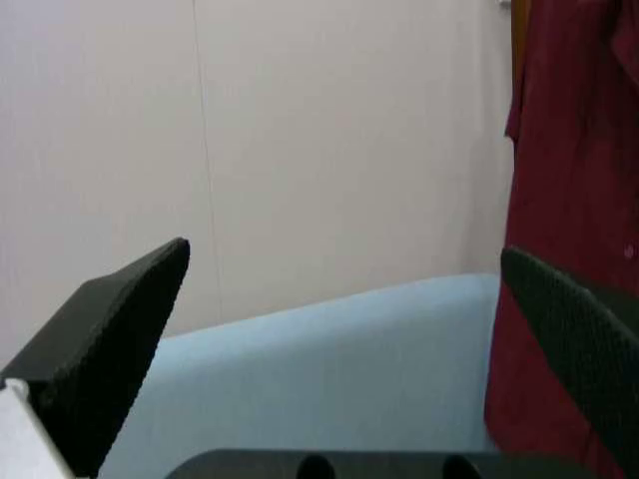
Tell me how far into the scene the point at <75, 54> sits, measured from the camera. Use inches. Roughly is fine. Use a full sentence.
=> The distance from the camera to the point at <75, 54> is 25 inches.
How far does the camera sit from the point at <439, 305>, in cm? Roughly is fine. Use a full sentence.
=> In camera coordinates, the point at <439, 305> has a depth of 70 centimeters.
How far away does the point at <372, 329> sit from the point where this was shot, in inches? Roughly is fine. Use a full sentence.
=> In this image, the depth of the point at <372, 329> is roughly 26 inches.
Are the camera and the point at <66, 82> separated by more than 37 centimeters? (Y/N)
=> Y
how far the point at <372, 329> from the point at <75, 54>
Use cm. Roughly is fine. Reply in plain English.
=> Straight-line distance, the point at <372, 329> to the point at <75, 54>: 72 centimeters.
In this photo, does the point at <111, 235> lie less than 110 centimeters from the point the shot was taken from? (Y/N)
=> Y
